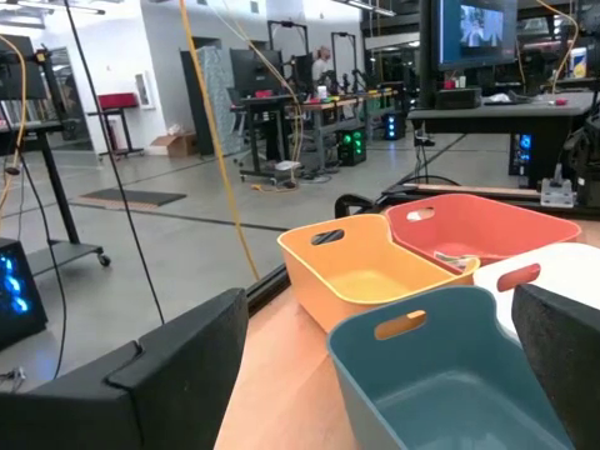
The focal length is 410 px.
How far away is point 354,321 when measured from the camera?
296 mm

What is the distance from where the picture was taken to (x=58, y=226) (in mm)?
2971

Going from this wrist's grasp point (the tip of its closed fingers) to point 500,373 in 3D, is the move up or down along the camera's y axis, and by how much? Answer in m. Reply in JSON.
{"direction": "down", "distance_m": 0.094}

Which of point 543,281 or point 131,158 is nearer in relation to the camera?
point 543,281

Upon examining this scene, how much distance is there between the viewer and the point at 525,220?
47.8 cm

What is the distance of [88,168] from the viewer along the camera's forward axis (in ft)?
15.495

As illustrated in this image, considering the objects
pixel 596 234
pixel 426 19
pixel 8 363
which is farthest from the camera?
pixel 8 363

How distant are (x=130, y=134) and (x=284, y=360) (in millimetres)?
5386

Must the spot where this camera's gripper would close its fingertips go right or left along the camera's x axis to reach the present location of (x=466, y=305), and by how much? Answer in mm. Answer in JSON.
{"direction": "right", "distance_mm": 113}

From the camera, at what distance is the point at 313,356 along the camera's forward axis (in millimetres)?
404

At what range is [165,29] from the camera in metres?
4.879

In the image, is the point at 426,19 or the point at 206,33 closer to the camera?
the point at 426,19

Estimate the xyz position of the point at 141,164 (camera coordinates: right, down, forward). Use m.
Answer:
(-1.749, -0.675, 4.705)

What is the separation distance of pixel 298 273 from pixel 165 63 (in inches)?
202.03

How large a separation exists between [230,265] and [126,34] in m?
3.838

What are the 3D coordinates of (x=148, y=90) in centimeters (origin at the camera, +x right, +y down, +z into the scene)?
(-176.0, -157.1, 492.3)

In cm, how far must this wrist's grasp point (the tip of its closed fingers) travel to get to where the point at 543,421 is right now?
25.1

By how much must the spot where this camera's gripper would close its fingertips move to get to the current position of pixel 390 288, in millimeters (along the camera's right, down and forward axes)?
(92, 58, 387)

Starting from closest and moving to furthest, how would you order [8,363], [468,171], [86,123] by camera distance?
1. [8,363]
2. [468,171]
3. [86,123]

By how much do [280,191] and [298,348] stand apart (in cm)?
297.8

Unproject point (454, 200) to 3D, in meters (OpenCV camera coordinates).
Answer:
(0.229, -0.036, 0.581)

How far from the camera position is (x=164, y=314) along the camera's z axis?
1.821 m

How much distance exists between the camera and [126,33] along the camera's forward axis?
477.3 centimetres

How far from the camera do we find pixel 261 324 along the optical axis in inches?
18.54

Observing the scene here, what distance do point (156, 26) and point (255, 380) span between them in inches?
206.46

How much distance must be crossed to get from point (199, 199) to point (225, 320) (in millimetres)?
3488

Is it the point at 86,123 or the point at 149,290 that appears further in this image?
the point at 86,123
